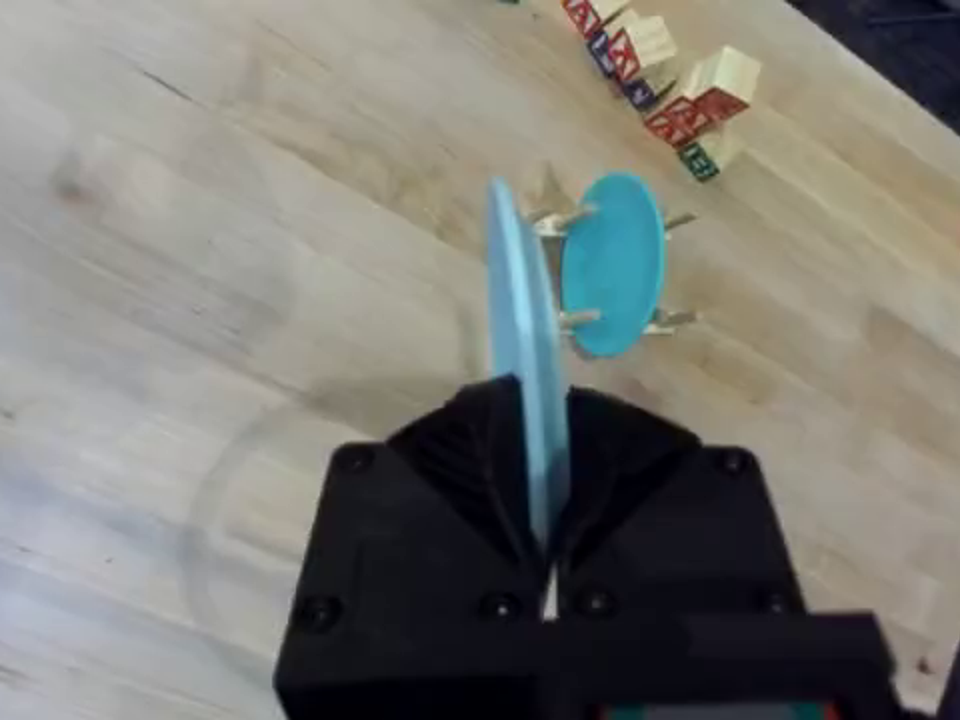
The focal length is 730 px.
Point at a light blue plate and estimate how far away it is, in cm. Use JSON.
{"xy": [615, 247], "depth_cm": 45.4}
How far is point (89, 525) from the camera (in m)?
0.417
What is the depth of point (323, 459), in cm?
46.0
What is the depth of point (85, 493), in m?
0.416
